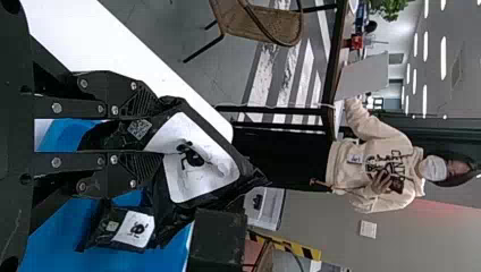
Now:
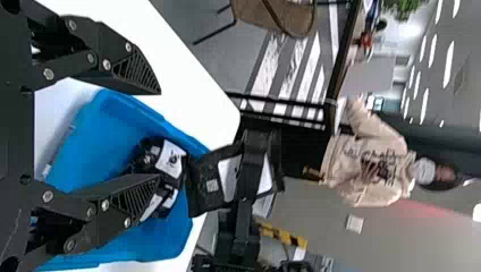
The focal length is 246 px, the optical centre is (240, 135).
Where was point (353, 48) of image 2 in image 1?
[344, 51]
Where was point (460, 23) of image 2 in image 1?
[448, 16]
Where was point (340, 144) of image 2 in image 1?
[342, 151]
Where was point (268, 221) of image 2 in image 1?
[276, 235]
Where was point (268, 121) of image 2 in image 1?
[268, 131]
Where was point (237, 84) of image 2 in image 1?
[233, 97]
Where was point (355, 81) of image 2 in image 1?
[350, 82]
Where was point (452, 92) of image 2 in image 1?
[450, 85]
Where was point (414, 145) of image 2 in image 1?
[420, 142]
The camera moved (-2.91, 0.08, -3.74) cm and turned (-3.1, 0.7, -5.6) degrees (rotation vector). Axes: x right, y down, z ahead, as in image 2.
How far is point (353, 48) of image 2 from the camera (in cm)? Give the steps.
Same point in image 1: (344, 51)
Lens distortion: small
With the camera's turn undone = (344, 51) rotated by (3.1, -0.7, 5.6) degrees = (351, 47)
Shift in x = 351 - 353 = -2 px, too small to triangulate
Depth: about 149.7 cm
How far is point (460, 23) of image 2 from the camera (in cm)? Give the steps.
Same point in image 1: (448, 16)
Lens distortion: small
With the camera's turn undone = (448, 16) rotated by (3.1, -0.7, 5.6) degrees = (460, 22)
Shift in y = 22 - 23 = -1 px, too small to triangulate
Depth: about 573.8 cm
